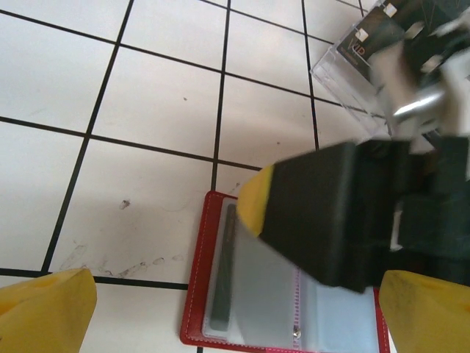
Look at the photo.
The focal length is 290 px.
Prompt: Please state the horizontal and vertical adjustment that aligns the gripper's axis with the card holder at (250, 287). I need it in cm.
Response: right: 1.0, down: 8.9

Prompt: How far forward along the gripper's axis does the card holder at (250, 287) sit relative to the gripper's fingertips? I need it in cm. Number only.
Response: 8.1

